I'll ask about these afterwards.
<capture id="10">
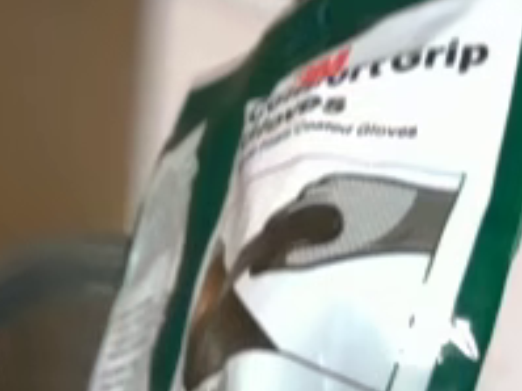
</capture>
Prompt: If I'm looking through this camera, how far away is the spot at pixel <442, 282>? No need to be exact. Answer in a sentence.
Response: It's about 110 mm away.

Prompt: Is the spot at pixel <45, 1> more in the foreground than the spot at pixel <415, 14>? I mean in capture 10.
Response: No

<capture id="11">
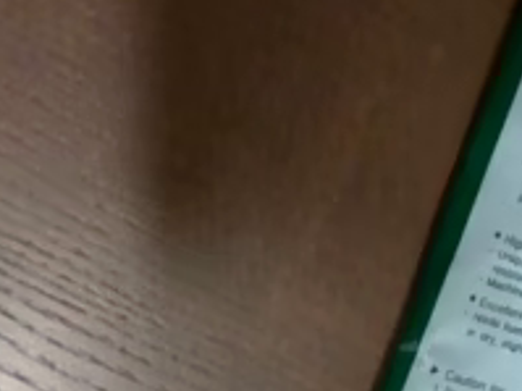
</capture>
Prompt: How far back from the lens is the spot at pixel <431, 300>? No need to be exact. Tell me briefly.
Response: About 193 mm from the camera.

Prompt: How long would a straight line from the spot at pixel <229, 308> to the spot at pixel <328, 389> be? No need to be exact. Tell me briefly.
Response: Straight line: 32 mm.

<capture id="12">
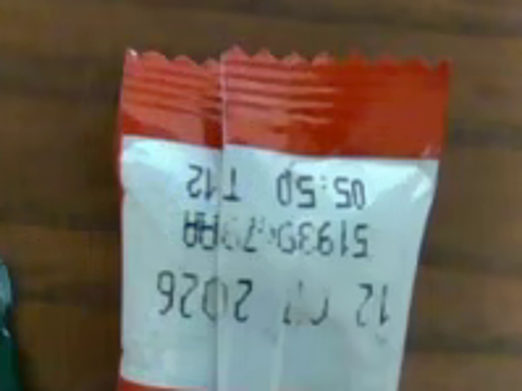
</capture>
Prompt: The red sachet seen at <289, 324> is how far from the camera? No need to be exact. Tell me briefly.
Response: Approximately 87 mm.

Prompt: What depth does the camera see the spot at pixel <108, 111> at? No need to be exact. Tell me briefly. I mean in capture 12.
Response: Estimated at 91 mm.

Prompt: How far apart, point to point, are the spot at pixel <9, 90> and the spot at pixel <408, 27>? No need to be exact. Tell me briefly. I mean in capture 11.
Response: Somewhere around 90 mm.

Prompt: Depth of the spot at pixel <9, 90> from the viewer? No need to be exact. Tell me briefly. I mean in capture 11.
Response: 192 mm from the camera.

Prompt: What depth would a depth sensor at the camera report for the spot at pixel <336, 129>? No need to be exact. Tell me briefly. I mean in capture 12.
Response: Looks like 87 mm.

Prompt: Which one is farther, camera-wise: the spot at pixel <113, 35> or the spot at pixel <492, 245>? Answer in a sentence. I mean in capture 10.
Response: That would be the spot at pixel <113, 35>.

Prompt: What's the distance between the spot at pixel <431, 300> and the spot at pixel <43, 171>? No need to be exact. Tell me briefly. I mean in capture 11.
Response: About 93 mm.

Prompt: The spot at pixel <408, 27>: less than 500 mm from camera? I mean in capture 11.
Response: Yes

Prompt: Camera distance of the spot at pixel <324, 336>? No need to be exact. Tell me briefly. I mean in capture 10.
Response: About 113 mm.

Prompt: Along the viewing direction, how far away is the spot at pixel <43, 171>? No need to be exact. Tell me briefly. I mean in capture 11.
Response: Close to 194 mm.

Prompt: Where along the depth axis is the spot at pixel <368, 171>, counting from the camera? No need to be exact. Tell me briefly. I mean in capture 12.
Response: Roughly 87 mm from the viewpoint.

